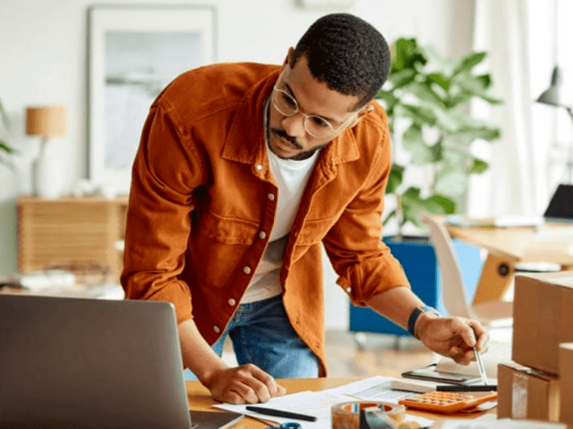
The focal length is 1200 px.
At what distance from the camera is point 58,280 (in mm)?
5023

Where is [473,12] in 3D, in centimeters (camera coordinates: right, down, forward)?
(110, -118, 699)

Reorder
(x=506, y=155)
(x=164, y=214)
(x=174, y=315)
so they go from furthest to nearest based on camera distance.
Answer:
(x=506, y=155) > (x=164, y=214) > (x=174, y=315)

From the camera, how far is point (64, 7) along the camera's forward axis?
6.82 meters

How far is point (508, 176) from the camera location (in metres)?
6.86

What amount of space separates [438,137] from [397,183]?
1.11 meters

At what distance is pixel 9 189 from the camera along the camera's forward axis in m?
6.88

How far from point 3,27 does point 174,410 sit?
5.39 meters

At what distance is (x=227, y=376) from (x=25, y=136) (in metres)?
5.08

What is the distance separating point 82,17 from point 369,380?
5018 millimetres

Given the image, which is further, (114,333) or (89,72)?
(89,72)

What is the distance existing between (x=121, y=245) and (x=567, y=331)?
4.92 meters

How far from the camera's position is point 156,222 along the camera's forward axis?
2.17 metres

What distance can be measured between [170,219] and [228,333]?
39 cm

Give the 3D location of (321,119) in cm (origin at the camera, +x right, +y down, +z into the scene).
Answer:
(6, -16, 200)

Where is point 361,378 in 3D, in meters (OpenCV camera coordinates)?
(0.14, 0.31, 2.23)

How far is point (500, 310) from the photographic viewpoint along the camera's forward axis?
14.4 feet

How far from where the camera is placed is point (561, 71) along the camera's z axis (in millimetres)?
4962

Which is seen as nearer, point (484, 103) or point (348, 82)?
point (348, 82)

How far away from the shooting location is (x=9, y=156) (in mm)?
6872

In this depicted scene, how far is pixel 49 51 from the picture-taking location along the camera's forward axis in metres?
6.84

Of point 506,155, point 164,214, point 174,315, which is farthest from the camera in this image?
point 506,155

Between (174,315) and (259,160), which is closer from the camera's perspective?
(174,315)
